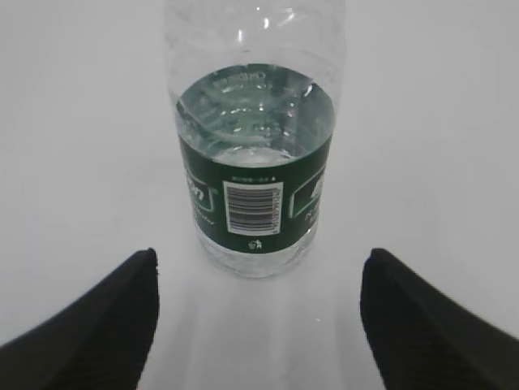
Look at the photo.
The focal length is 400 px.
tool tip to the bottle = 267 mm
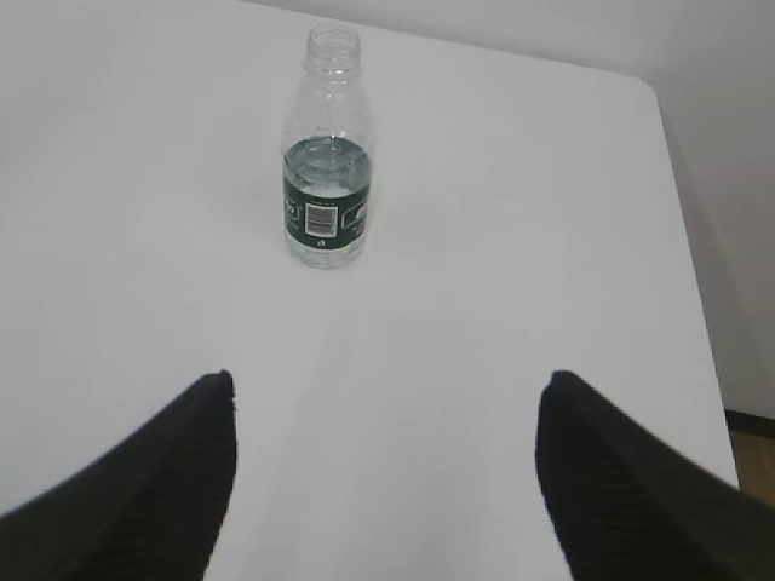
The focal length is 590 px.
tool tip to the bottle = 258 mm
